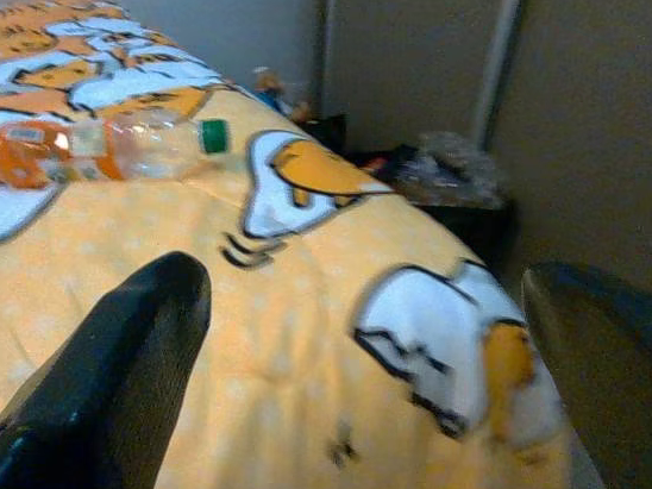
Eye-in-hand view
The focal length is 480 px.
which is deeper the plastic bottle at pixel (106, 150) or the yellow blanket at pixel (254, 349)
the plastic bottle
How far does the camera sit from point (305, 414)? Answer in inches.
11 inches
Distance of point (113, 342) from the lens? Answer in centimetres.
7 centimetres
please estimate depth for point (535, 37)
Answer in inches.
37 inches
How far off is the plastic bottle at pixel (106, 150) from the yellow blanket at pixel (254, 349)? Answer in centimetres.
22 centimetres
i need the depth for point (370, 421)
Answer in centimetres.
29 centimetres
